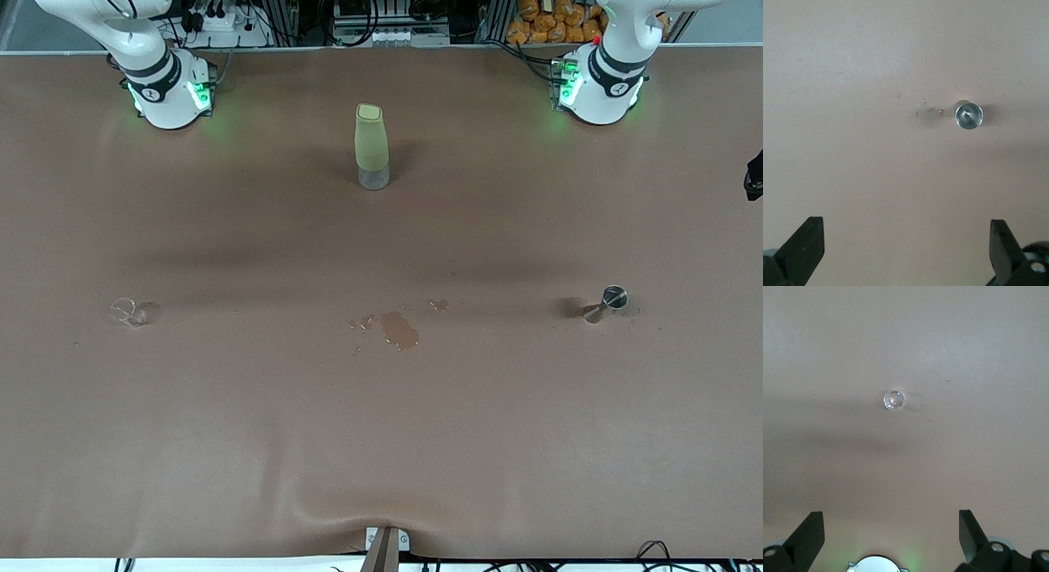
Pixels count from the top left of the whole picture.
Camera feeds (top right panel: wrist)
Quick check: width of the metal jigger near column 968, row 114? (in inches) 2 inches.
